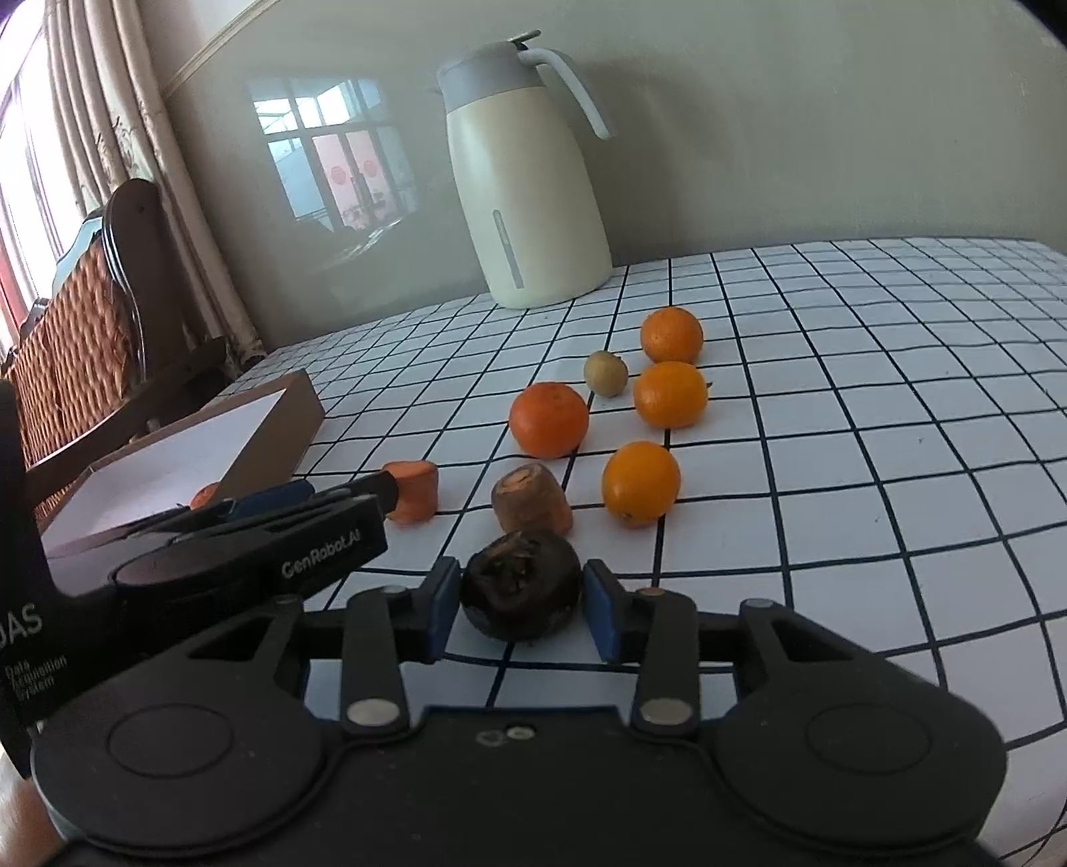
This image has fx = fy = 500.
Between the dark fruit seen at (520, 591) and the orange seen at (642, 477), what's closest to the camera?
dark fruit

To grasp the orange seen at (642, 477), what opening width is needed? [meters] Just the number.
0.030

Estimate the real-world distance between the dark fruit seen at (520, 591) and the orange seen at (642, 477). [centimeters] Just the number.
7.5

